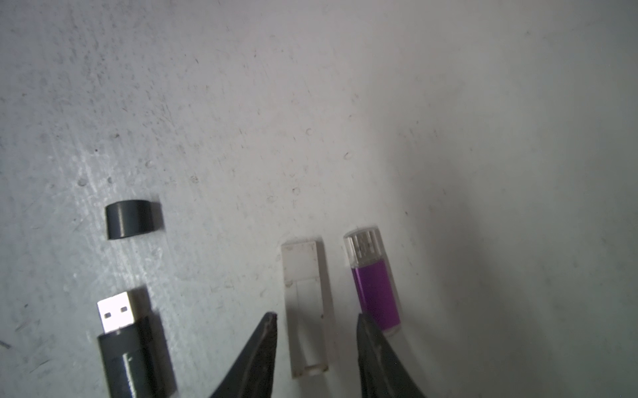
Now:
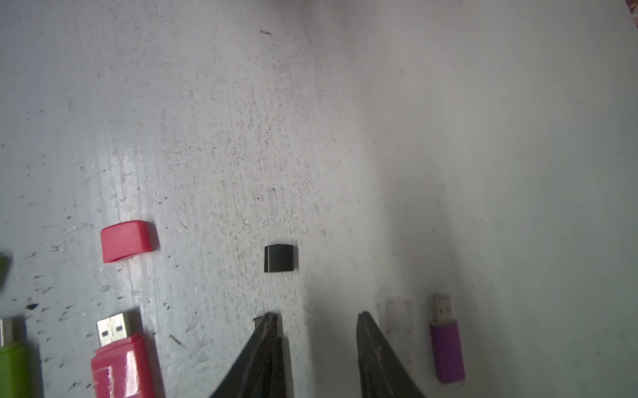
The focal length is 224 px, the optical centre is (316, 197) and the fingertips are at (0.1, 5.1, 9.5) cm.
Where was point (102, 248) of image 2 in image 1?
out of view
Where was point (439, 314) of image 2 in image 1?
[359, 252]
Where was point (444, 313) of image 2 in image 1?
[364, 250]
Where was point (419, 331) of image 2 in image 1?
[337, 276]
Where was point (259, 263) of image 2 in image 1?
[108, 231]
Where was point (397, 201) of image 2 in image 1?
[294, 124]
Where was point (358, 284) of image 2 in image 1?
[251, 234]
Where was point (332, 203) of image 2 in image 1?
[202, 141]
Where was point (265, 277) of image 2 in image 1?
[120, 245]
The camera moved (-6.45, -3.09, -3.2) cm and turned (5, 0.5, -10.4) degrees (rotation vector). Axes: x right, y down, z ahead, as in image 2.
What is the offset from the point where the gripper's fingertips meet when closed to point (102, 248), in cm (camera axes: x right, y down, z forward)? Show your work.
Match in image 1: out of view, so can't triangulate
Depth by eye ≈ 11.2 cm
Right of the camera = (x - centre x) × depth / focal length = (102 - 316) × 11.2 / 224 = -10.7 cm
Down from the camera = (y - centre y) × depth / focal length = (248 - 197) × 11.2 / 224 = 2.5 cm
From the fingertips = (right, down, depth) - fingertips = (-10.7, 2.5, 11.2) - (0.1, 5.1, 9.5) = (-10.8, -2.6, 1.7) cm
Would closing now pinch that exact spot? no
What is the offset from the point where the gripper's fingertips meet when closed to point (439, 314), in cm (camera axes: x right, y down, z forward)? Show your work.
Match in image 1: (359, 252)
Lens distortion: small
With the camera's turn undone = (359, 252) rotated by (-5, -0.5, 10.4) degrees = (345, 280)
Disparity in x = 345 - 439 = -94 px
Pixels from centre = 345 - 316 = 29 px
Depth = (focal length × move right - pixels from centre × move ahead) / disparity = (224 × (-6.45) - 29 × (-3.2)) / (-94) = (-1444.8 - (-92.8)) / (-94) = -1352 / (-94) = 14.4 cm
Right of the camera ≈ 7.9 cm
Down from the camera ≈ 7.0 cm
From the fingertips = (right, down, depth) - fingertips = (7.9, 7.0, 14.4) - (0.1, 5.1, 9.5) = (7.8, 1.9, 4.9) cm
Would closing now pinch that exact spot? no
